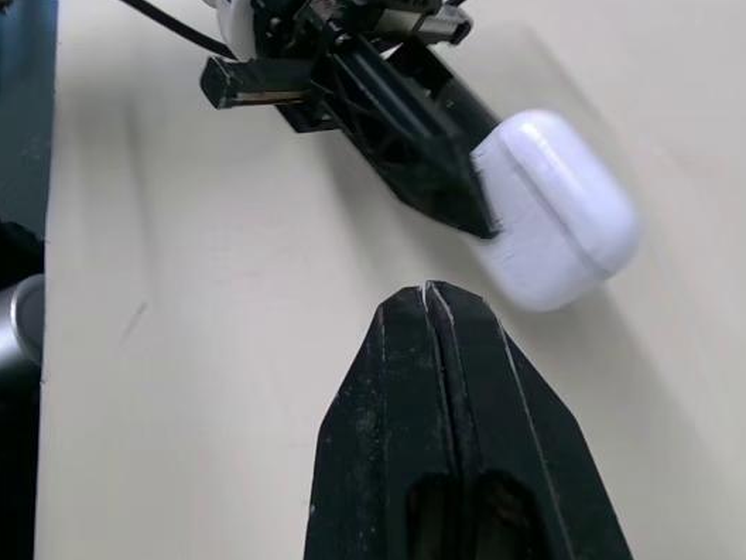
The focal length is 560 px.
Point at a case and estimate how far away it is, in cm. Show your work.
Location: (553, 208)
Endpoints: (486, 137), (597, 286)
Size in the image = √((597 − 486)² + (286 − 137)²) = 186 px
Real size ≈ 4.9 cm
Depth = focal length × real size ÷ size in the image = 560 × 4.9 ÷ 186 = 14.8 cm
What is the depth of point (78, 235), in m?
0.262
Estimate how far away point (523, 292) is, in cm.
14.4
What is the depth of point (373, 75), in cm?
15.6
